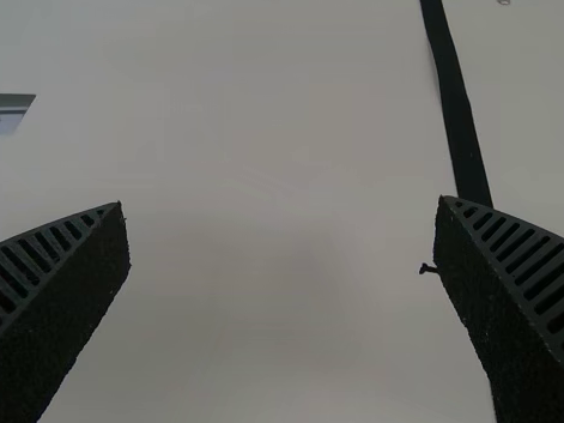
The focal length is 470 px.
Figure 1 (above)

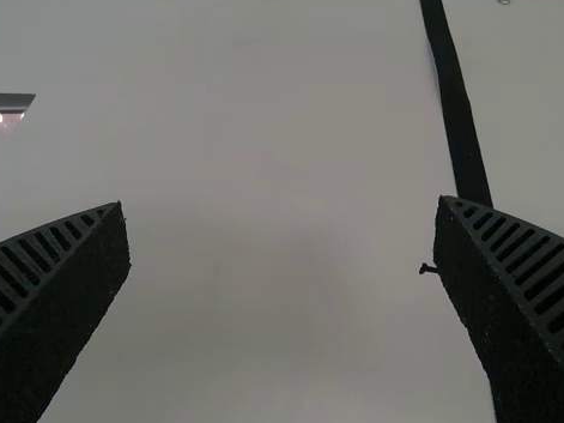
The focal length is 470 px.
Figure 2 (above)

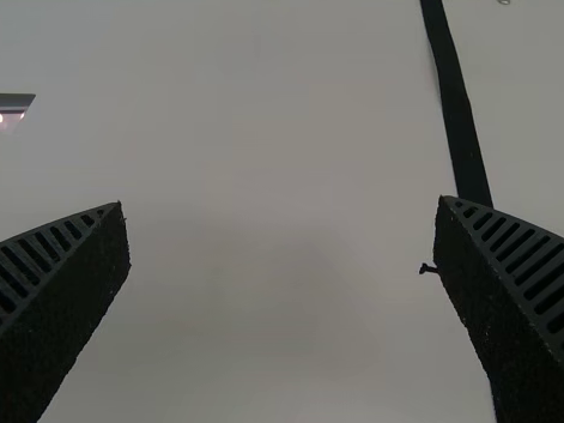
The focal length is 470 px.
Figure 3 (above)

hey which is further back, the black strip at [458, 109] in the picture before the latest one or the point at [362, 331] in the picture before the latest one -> black strip at [458, 109] in the picture before the latest one
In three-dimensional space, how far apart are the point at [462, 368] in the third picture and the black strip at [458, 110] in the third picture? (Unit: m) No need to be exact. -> 0.22
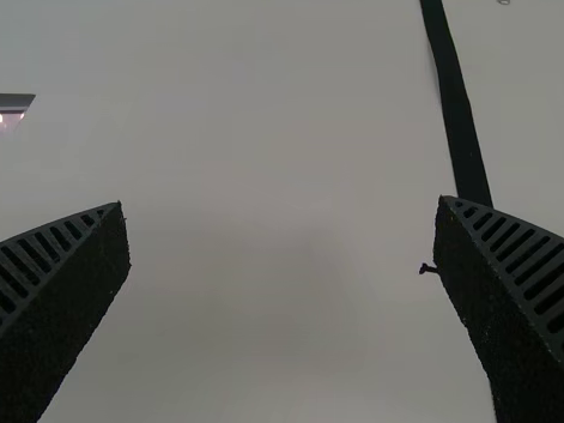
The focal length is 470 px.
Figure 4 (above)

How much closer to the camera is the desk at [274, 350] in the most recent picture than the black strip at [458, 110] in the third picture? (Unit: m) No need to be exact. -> 0.12
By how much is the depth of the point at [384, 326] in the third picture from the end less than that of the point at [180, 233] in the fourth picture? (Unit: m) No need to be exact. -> 0.05
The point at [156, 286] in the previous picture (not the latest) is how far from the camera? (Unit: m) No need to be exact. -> 0.31
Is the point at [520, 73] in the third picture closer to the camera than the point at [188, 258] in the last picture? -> no
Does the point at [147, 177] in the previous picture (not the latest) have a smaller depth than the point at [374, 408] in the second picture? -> no
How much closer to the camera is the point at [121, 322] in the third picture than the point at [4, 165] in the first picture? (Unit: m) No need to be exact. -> 0.09
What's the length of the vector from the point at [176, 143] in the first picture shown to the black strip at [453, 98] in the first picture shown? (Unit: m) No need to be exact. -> 0.24
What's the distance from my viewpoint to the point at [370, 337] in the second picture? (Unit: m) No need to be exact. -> 0.28
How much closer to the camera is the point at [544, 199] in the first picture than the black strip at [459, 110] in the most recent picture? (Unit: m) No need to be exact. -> 0.06
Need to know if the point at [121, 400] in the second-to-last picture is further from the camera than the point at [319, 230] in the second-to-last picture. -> no
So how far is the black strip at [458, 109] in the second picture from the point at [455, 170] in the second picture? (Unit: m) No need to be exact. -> 0.07
